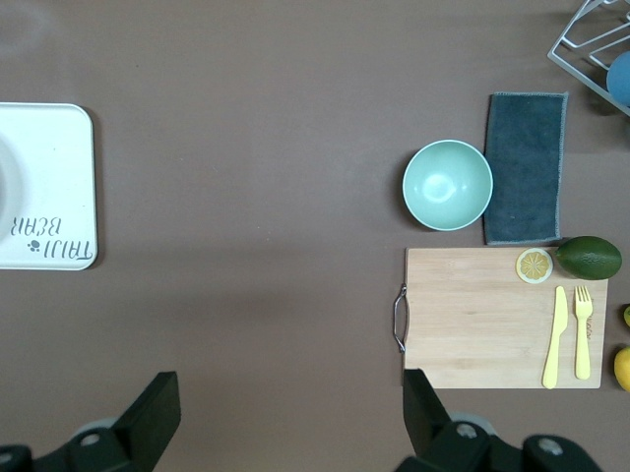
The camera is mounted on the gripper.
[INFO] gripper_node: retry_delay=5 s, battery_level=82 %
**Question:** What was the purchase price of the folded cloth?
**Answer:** The price of the cloth cannot be determined from the photo.

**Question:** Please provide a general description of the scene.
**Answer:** The photo shows a tabletop viewed from above, with a wooden board holding a knife, a fork, a halved citrus fruit and an avocado-like fruit. A bowl and a folded cloth lie just above the board, while a white tray with lettering is partly visible on the left and part of a rack appears in the upper right corner. Two dark gripper fingers are visible along the bottom edge.

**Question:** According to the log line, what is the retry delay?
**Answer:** 5 s.

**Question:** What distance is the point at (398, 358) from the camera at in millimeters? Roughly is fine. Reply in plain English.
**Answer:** In camera coordinates, the point at (398, 358) has a depth of 633 millimetres.

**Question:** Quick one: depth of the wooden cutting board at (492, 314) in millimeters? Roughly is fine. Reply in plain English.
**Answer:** The wooden cutting board at (492, 314) is at a depth of 617 millimetres.

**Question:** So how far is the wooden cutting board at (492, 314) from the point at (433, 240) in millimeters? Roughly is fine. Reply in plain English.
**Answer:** The distance separating the wooden cutting board at (492, 314) and the point at (433, 240) is roughly 155 millimetres.

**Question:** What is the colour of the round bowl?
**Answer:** Light mint green.

